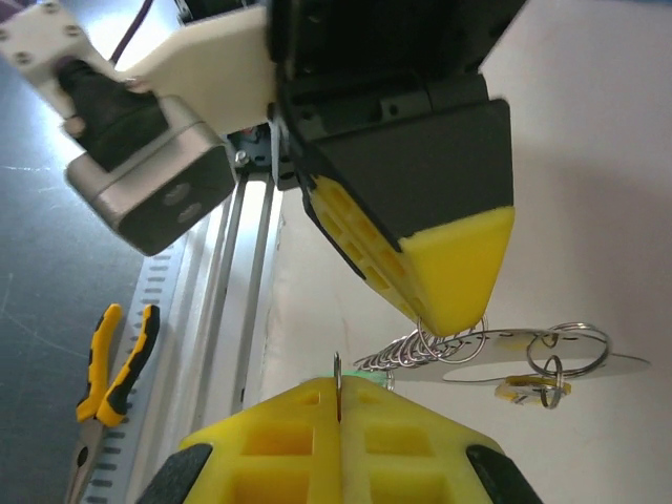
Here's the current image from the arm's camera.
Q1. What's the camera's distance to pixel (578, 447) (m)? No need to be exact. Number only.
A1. 0.27

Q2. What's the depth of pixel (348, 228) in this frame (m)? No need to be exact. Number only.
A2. 0.13

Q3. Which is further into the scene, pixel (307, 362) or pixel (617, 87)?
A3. pixel (617, 87)

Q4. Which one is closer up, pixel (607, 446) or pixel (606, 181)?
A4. pixel (607, 446)

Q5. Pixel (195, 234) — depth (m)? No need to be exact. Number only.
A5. 0.39

